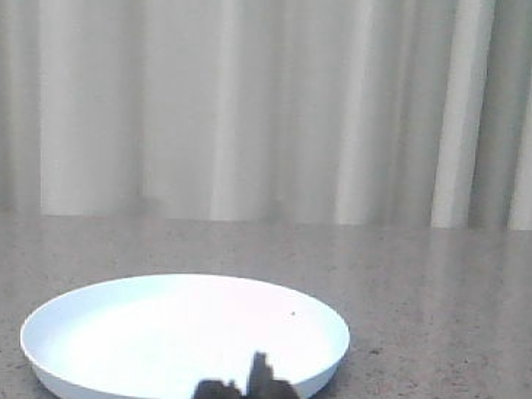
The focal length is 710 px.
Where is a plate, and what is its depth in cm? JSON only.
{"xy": [124, 347], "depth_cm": 42.6}
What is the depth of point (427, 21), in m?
0.722
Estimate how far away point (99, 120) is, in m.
0.736
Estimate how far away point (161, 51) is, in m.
0.728
